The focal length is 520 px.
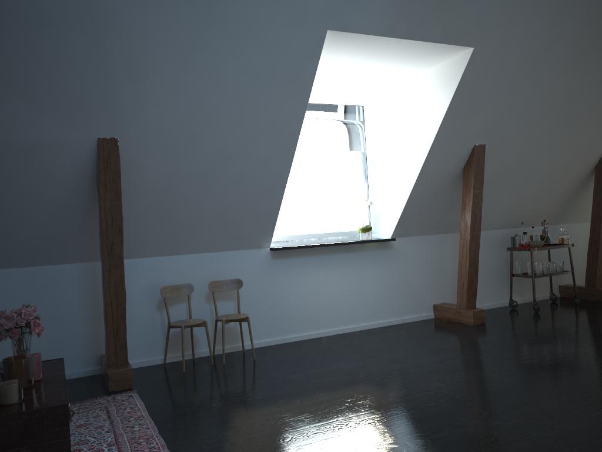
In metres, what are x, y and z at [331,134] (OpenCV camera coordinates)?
(0.68, -2.01, 11.48)

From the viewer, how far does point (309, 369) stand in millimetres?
4165

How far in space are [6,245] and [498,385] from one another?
3.75 m

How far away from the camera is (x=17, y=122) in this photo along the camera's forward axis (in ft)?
11.4

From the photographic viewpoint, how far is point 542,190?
6271 mm

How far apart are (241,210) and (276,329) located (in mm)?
1279

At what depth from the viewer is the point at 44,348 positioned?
4261 millimetres

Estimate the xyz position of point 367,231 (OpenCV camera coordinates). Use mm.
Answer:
(708, 53, 5580)

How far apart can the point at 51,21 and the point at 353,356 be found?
3343 mm

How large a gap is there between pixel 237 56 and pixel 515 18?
247 cm

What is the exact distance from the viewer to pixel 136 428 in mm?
3103

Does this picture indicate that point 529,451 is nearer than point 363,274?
Yes

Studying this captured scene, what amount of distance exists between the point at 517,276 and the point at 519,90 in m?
2.27

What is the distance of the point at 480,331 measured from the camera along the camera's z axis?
513cm

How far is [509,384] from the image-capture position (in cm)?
350

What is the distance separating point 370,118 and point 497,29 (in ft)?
5.79

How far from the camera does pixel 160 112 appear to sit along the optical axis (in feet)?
12.5

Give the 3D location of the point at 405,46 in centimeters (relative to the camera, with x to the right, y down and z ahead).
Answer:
(87, -150, 434)

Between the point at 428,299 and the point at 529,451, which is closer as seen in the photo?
the point at 529,451

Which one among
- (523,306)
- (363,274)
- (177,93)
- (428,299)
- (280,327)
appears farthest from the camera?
(523,306)

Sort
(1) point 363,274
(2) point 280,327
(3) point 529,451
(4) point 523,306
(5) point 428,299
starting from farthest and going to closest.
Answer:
(4) point 523,306 → (5) point 428,299 → (1) point 363,274 → (2) point 280,327 → (3) point 529,451

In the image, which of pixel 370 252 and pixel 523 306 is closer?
pixel 370 252

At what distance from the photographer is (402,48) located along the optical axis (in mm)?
4398
